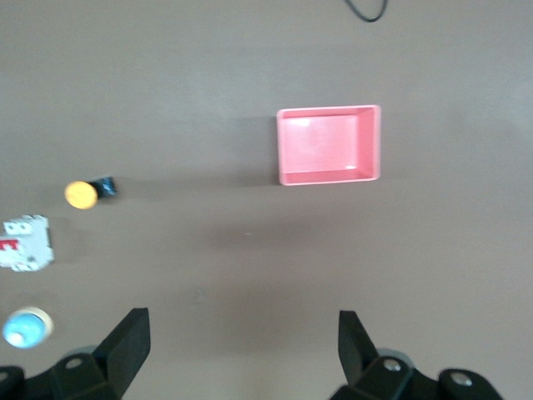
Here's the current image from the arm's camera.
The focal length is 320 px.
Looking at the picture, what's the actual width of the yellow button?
roughly 42 mm

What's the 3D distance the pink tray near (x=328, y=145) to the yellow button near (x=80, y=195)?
roughly 381 mm

